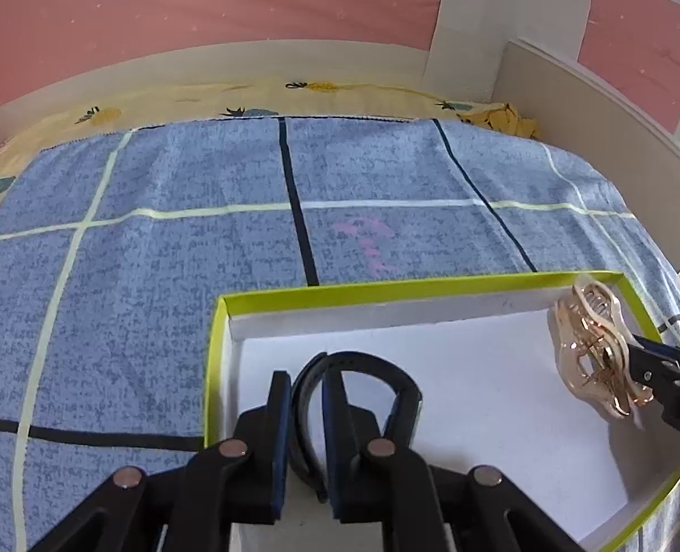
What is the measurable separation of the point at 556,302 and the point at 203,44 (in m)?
1.189

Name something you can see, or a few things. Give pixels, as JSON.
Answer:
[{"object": "black band bracelet", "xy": [365, 384]}]

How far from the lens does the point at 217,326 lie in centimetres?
13.0

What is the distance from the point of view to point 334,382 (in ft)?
0.362

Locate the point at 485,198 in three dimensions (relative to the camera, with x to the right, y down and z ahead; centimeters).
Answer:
(13.0, -6.9, 28.3)

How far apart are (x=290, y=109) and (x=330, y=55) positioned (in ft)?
0.885

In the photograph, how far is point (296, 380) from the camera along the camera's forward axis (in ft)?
0.481

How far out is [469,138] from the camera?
337 millimetres

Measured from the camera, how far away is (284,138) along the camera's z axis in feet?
0.948

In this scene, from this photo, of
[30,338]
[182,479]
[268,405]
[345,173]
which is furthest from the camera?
[345,173]

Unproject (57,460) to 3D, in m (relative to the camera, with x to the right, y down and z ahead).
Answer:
(-0.127, 0.085, 0.101)

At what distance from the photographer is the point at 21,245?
17.9 centimetres

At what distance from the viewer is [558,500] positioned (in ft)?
0.395

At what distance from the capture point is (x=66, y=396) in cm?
12.3

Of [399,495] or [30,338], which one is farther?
[30,338]

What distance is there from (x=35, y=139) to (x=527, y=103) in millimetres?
1729

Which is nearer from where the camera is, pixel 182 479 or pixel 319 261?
pixel 182 479

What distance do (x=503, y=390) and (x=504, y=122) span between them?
1.093 meters
